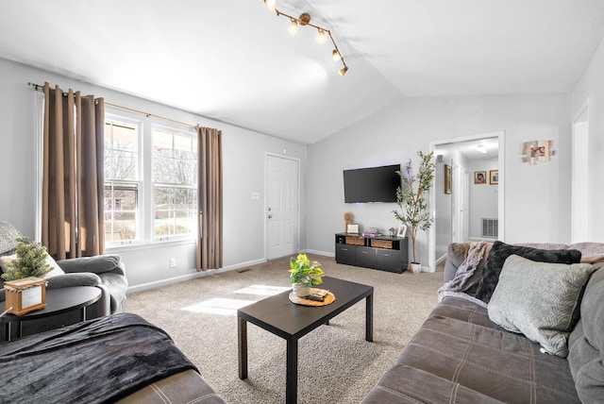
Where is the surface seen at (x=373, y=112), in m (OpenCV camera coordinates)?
(1.32, -1.65, 5.05)

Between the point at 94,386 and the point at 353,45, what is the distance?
3.48m

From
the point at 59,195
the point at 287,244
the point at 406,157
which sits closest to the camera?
the point at 59,195

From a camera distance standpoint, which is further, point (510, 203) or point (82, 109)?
point (510, 203)

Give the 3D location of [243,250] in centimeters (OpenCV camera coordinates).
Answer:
(-101, 83, 467)

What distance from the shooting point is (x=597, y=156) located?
233cm

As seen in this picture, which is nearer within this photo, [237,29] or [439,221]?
[237,29]

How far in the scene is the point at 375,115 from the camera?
199 inches

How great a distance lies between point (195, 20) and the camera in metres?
2.43

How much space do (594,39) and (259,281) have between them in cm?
418

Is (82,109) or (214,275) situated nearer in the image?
(82,109)

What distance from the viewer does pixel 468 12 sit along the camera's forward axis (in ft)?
6.97

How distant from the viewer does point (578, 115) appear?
2986 mm

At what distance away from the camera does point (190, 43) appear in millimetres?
2664

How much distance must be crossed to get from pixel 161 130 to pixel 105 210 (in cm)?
125

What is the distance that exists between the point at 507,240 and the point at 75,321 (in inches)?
188

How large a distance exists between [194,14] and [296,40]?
3.42 ft

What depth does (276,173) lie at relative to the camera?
5.31 metres

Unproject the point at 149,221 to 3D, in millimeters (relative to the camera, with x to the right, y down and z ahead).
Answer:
(-1984, 252, 3543)

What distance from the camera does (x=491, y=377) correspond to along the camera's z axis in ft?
3.57

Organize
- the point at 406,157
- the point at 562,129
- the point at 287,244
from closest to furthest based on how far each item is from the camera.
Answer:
the point at 562,129, the point at 406,157, the point at 287,244

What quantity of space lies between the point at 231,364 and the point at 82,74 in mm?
3163

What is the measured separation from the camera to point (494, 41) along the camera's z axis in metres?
2.43
